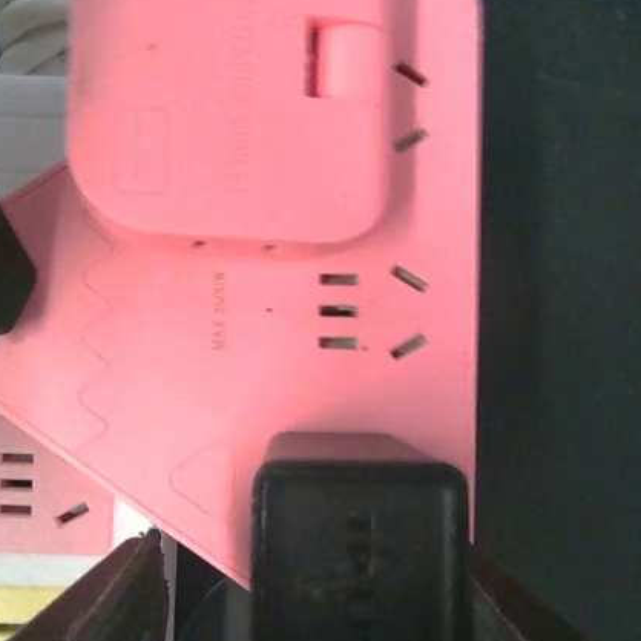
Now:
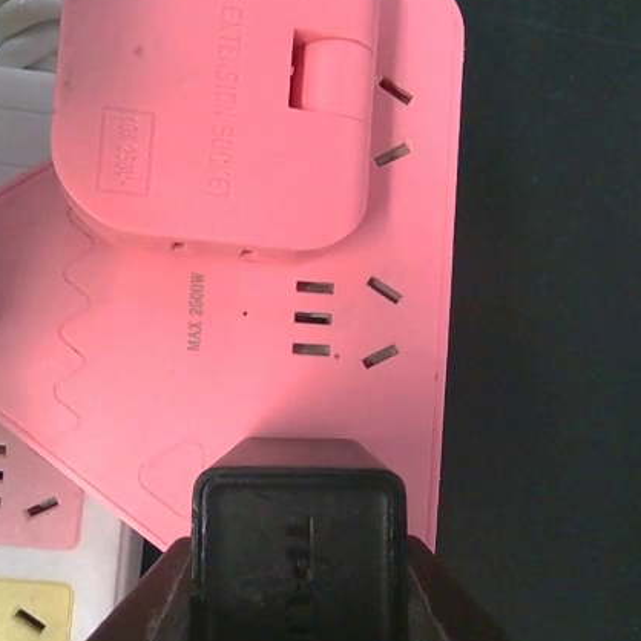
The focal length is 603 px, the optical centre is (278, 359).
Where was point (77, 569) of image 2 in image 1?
hidden
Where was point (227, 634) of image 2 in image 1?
moved
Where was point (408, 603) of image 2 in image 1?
on the gripper
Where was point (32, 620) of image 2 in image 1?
hidden
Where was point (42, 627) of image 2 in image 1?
out of view
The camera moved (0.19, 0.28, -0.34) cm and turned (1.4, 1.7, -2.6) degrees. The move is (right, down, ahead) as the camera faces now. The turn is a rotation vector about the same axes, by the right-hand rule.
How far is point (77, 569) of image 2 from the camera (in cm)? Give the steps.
In image 1: hidden, so can't triangulate
Depth by eye ≈ 14.7 cm
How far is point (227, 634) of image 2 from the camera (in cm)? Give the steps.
In image 1: it moved, so can't triangulate
Depth by eye ≈ 8.0 cm
